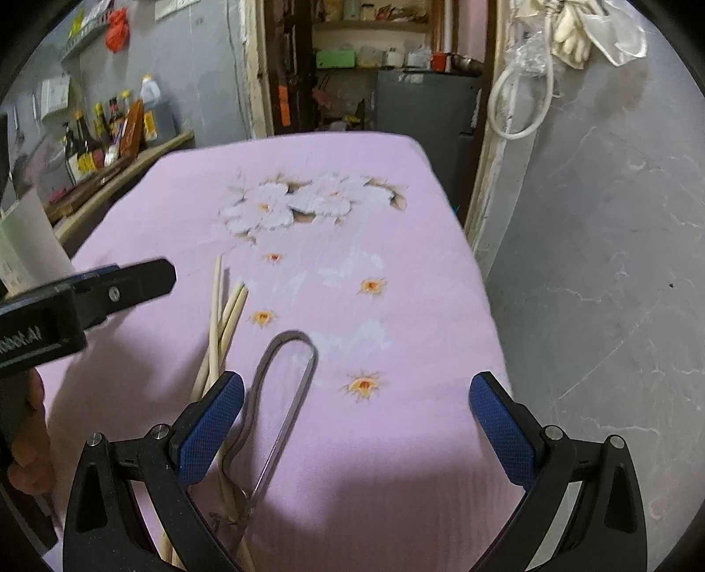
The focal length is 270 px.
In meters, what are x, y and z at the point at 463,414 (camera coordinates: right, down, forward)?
(0.052, 0.056, 0.113)

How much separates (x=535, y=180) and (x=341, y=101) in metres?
1.488

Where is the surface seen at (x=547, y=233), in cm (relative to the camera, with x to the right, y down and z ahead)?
(53.8, -17.6, 59.9)

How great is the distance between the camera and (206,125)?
2.029ft

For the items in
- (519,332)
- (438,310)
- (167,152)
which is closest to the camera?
(438,310)

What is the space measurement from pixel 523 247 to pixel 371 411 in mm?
853

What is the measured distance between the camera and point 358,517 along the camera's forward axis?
0.082 m

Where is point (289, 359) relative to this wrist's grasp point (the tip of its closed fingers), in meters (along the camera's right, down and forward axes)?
(-0.034, -0.005, 0.003)

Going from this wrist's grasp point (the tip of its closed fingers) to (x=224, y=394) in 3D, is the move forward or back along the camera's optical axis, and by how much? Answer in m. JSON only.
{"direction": "back", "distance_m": 0.037}

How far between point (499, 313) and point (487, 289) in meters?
0.146

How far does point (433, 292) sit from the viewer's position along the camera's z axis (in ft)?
0.536

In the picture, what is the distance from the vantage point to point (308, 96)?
1237mm

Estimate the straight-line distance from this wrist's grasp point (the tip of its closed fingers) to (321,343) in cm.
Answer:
2.4

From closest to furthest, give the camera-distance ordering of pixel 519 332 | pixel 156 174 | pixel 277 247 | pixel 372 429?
pixel 372 429 → pixel 277 247 → pixel 156 174 → pixel 519 332

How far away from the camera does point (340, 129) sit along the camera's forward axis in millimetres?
1451

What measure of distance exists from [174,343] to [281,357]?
0.073 metres

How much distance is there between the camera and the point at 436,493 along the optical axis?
0.088 metres

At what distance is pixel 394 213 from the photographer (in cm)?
22.8

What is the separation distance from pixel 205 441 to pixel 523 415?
108 mm

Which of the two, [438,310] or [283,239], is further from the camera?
[283,239]

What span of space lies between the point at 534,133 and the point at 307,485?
91.5 centimetres

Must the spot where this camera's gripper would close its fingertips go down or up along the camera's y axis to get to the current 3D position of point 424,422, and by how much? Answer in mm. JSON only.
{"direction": "down", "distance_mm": 20}

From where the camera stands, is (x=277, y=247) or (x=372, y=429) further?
(x=277, y=247)

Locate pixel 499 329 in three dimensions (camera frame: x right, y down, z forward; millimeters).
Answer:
(546, 121, 913)

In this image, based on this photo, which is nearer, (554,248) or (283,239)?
(283,239)

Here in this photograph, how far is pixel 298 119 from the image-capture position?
1228 mm

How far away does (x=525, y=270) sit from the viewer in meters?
0.740
